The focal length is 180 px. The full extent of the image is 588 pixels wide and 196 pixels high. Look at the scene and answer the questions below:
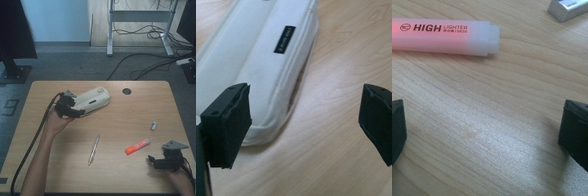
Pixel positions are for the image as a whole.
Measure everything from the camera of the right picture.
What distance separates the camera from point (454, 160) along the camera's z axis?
92 mm

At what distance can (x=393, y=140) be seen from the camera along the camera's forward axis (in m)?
0.070

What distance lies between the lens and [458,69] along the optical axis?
0.119 metres

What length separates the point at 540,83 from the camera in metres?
0.121

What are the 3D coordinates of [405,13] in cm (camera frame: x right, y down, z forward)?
(-7.1, -7.1, 14.1)

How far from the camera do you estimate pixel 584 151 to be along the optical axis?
3.07 inches

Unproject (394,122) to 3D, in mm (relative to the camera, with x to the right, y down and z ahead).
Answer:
(-40, 10, 71)

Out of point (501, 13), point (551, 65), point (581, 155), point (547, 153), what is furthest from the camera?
point (501, 13)

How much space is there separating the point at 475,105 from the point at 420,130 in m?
0.036

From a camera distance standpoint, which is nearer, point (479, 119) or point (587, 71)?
point (479, 119)

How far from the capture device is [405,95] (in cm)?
10.6

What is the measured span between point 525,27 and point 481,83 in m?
0.064

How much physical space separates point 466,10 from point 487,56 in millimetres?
54

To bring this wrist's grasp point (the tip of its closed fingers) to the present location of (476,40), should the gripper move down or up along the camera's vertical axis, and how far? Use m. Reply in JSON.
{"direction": "up", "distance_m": 0.044}

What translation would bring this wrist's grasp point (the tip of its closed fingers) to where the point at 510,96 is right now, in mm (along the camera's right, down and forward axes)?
(19, -7, 1)

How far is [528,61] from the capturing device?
0.129m

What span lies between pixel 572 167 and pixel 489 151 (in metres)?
0.043

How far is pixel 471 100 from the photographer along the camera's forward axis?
0.360ft

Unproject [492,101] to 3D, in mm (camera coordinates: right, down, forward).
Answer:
(1, 2, 111)

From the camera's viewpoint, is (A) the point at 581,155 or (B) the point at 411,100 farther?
(B) the point at 411,100

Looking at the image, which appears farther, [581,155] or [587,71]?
[587,71]

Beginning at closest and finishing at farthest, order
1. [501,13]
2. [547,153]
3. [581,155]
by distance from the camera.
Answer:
[581,155] < [547,153] < [501,13]

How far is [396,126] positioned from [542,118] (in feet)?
0.262

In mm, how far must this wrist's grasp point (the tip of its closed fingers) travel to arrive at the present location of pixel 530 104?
30

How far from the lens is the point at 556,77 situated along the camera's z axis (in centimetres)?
12.5

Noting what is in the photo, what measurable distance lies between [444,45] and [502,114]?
5.9 centimetres

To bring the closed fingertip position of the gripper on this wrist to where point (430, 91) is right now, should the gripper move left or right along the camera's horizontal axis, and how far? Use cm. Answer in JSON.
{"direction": "left", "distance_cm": 3.2}
